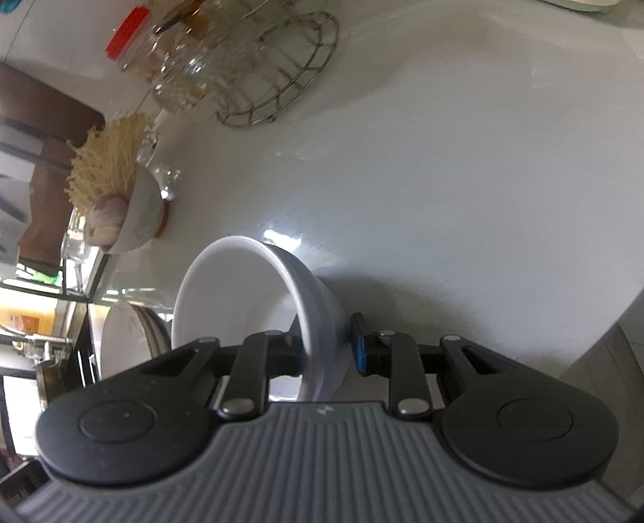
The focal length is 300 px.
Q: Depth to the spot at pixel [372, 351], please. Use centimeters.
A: 10 cm
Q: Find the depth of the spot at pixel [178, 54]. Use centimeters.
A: 19 cm
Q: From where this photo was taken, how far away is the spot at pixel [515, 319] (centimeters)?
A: 13 cm
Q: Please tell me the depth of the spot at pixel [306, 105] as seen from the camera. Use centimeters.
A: 24 cm
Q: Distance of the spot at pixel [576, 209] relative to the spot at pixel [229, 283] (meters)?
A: 0.21 m
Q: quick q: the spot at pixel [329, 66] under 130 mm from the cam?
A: Nope
